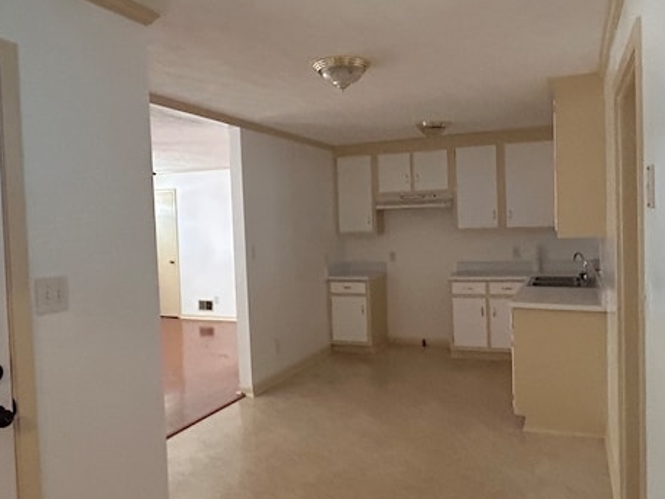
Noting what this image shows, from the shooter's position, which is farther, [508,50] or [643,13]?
[508,50]

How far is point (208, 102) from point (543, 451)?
10.5ft

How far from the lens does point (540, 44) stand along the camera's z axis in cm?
269

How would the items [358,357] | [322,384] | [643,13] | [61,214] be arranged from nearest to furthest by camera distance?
[643,13]
[61,214]
[322,384]
[358,357]

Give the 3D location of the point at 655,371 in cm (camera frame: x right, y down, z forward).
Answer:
(88, 33, 144)

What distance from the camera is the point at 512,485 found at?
2899mm

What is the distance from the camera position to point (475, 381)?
15.6 ft

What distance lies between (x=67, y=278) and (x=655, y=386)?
1898 mm

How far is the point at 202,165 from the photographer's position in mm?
7328

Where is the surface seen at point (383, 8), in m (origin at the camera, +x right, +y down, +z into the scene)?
(0.21, -1.00, 2.20)

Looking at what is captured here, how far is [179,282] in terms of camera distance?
8.47 m

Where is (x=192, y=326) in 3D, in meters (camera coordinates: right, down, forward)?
(-2.02, 1.11, 7.88)

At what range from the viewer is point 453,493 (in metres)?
2.83

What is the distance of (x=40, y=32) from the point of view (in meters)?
1.83

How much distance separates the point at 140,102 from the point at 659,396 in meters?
2.13

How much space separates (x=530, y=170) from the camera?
17.5 feet

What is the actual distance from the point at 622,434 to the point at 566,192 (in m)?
1.50

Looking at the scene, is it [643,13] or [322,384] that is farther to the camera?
[322,384]

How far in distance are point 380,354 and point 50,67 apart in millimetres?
4607

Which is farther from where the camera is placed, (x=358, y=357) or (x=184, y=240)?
(x=184, y=240)

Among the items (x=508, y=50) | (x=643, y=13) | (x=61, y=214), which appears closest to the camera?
(x=643, y=13)

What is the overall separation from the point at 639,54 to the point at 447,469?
2.42 meters

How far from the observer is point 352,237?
21.2 feet
